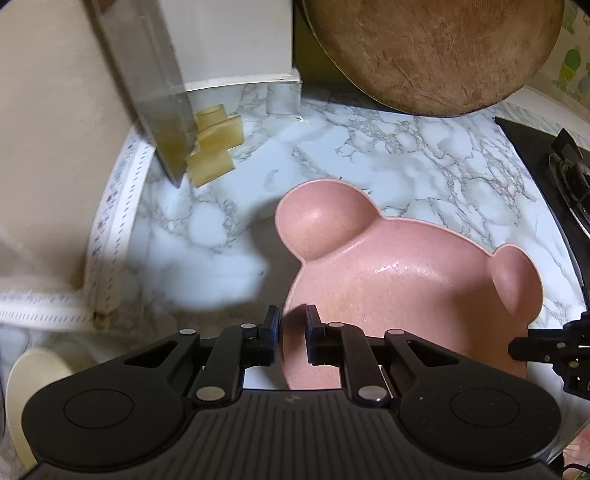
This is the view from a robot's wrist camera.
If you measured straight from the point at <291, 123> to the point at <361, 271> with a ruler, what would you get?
211 mm.

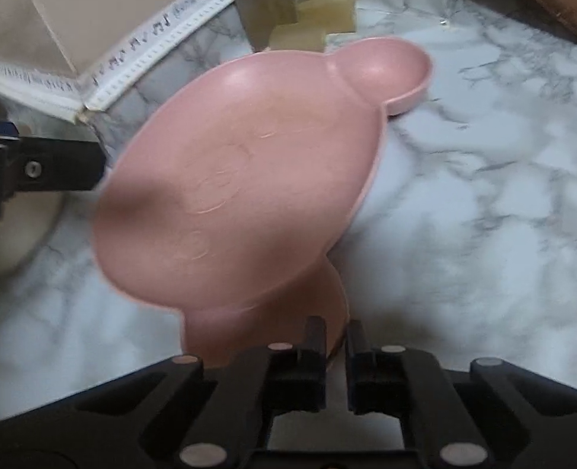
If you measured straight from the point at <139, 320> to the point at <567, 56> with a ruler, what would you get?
354 mm.

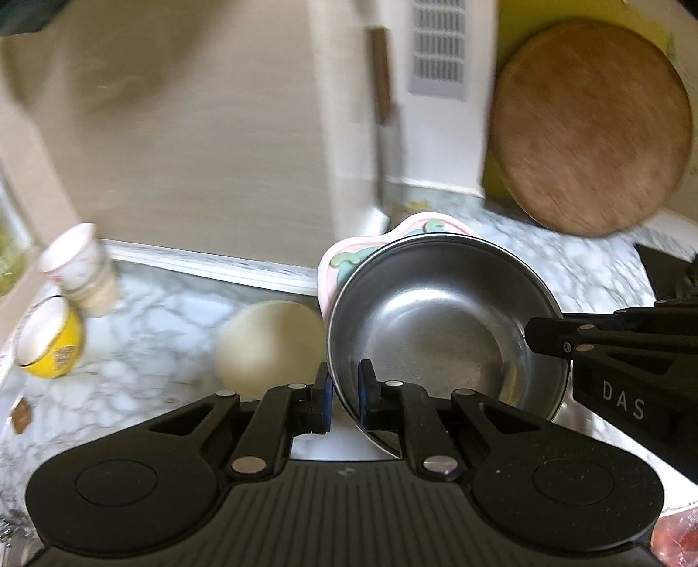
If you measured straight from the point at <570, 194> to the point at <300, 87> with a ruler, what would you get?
451 mm.

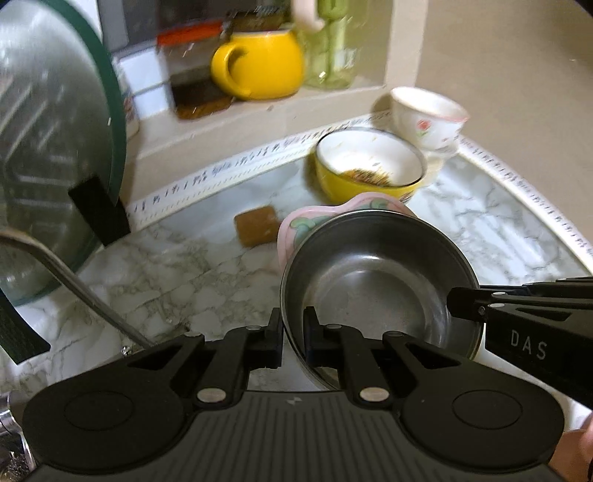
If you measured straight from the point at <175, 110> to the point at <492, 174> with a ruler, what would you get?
422 mm.

